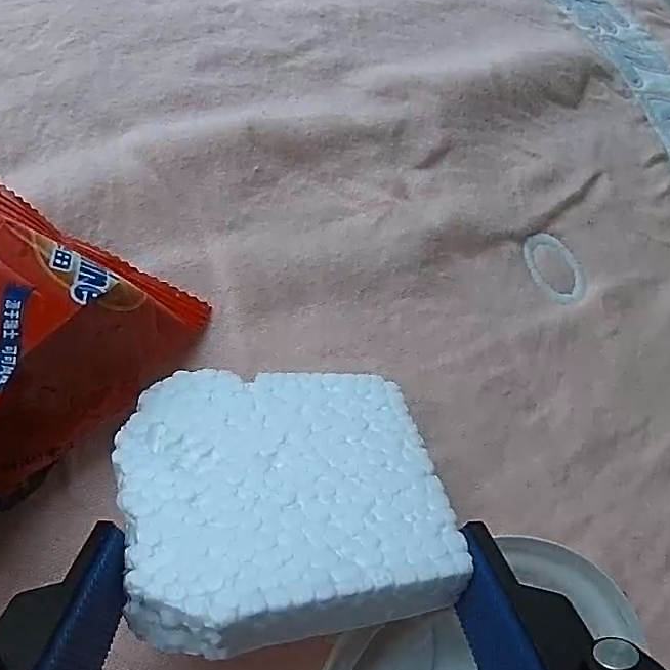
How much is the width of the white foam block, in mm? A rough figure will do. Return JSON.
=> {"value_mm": 61}
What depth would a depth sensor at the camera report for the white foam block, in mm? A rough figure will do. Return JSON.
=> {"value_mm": 113}
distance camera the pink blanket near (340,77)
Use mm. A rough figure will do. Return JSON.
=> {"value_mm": 214}
